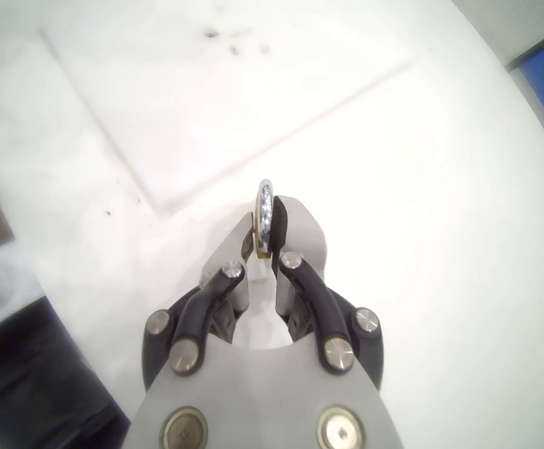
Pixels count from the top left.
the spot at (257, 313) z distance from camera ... 14cm.
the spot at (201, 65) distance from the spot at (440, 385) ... 34cm.
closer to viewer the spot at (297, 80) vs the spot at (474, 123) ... The spot at (297, 80).
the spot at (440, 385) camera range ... 16cm.
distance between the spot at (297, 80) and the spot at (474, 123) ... 22cm.
